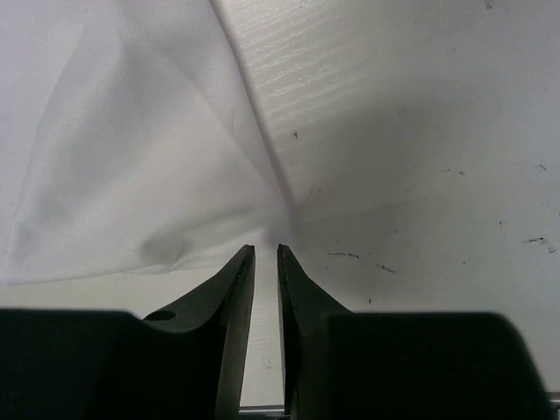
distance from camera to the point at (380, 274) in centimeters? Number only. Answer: 17.6
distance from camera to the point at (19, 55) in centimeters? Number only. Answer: 13.5
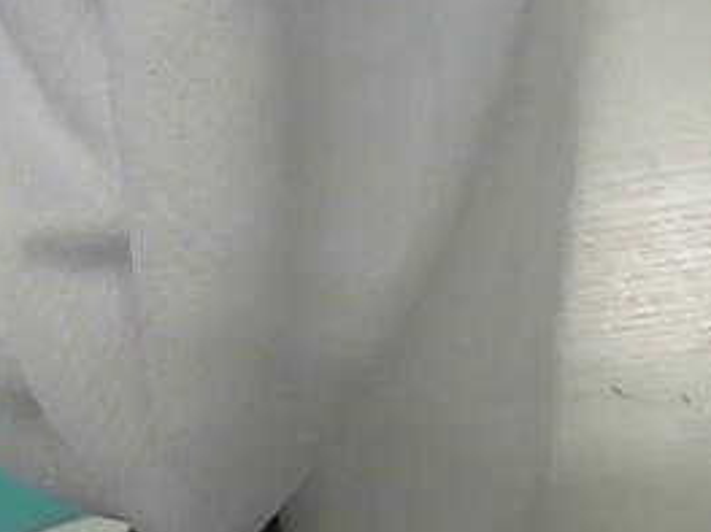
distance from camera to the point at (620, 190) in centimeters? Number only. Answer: 32.9
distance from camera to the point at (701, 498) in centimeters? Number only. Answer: 31.4
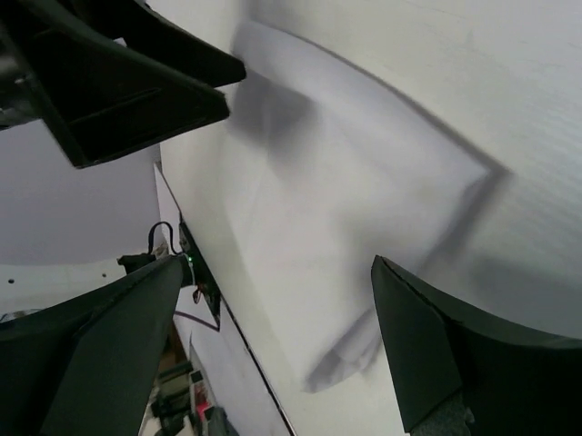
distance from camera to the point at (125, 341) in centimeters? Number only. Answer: 9.9
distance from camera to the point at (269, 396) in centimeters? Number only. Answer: 48.4
